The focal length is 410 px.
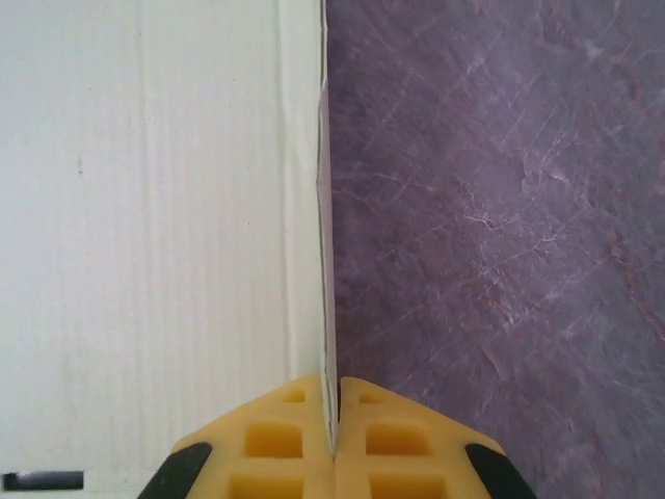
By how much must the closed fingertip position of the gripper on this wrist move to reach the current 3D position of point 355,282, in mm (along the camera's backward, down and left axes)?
(-18, -25, -5)

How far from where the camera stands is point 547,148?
11.7 cm

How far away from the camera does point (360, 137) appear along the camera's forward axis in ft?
0.363

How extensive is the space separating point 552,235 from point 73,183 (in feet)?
0.430

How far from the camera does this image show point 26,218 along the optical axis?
100 millimetres

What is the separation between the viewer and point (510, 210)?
116 millimetres

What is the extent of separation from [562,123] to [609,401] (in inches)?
3.34

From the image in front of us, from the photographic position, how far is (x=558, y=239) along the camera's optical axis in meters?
0.118

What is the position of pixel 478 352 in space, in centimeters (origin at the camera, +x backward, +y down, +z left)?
(-11.7, 3.1, -4.1)

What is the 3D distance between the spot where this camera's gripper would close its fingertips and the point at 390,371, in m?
0.025

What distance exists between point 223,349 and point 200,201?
3.9cm

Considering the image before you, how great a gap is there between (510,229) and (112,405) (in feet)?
0.386

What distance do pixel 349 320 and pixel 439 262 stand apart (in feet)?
0.098

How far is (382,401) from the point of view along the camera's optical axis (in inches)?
3.06

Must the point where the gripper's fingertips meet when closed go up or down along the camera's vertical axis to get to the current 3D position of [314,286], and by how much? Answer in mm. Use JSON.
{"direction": "up", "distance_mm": 24}

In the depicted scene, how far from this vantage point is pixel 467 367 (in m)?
0.116

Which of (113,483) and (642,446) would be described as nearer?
(113,483)

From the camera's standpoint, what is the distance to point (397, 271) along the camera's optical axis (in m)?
0.113

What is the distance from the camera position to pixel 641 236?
12.1 centimetres

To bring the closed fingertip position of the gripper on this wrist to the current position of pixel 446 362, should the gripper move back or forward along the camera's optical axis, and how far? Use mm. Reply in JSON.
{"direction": "forward", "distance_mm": 22}

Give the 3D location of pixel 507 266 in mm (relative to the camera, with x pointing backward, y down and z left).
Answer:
(-117, 6, -49)

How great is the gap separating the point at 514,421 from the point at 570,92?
0.321 ft

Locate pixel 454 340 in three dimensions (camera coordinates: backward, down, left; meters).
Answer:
(-0.116, 0.027, -0.034)
